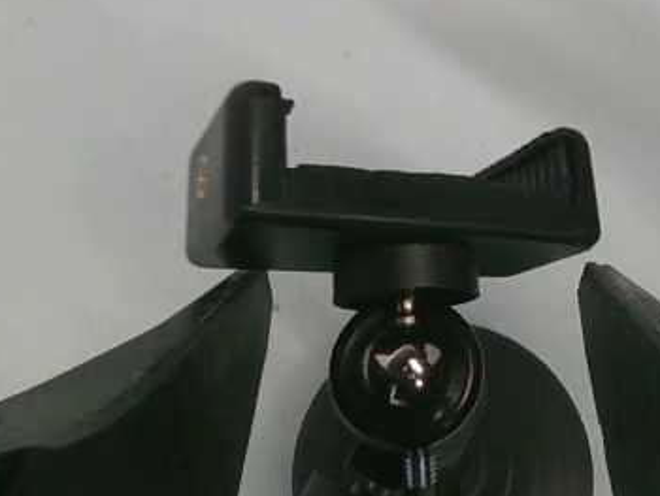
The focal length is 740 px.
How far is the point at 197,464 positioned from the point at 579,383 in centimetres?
22.9

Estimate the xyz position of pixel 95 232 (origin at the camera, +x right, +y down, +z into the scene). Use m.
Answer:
(-0.106, -0.008, 0.358)

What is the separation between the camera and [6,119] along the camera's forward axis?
38.9 centimetres

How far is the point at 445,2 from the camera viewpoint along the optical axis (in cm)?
37.9

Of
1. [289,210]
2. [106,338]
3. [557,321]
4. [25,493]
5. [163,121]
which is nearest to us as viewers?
[25,493]

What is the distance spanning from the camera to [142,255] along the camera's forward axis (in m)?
0.35

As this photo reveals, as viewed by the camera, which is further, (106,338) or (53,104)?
(53,104)

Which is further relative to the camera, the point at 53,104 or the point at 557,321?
the point at 53,104

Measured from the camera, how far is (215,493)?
115mm

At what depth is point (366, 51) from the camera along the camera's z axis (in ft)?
1.23

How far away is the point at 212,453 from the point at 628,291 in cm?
6.6

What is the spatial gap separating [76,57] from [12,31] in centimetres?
4.3

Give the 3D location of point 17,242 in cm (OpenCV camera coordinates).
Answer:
(-14.1, -0.4, 36.2)

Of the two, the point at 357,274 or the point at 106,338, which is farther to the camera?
the point at 106,338

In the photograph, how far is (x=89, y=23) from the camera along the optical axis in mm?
406

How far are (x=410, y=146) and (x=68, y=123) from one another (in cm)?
17.1

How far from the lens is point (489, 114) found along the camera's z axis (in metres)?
0.35

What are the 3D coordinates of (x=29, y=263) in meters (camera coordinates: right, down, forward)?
(-0.134, 0.006, 0.357)

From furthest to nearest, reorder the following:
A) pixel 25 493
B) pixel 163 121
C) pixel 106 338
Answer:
pixel 163 121
pixel 106 338
pixel 25 493

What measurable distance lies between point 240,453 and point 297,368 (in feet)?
0.63

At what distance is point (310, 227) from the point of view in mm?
121

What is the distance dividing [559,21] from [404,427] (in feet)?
0.97

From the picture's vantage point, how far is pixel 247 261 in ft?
0.47
